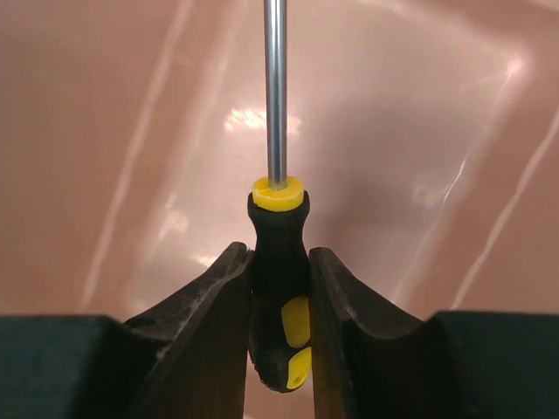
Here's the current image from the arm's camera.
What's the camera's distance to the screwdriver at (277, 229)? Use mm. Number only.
120
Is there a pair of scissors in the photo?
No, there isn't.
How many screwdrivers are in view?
One
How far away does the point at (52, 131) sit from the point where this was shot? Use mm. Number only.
137
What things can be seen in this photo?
A screwdriver with a black and yellow handle, two dark gripper fingers, and a shiny pinkish-brown surface with pale lines.
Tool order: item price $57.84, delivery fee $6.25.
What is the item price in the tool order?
$57.84
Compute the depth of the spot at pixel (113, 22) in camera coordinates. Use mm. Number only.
145
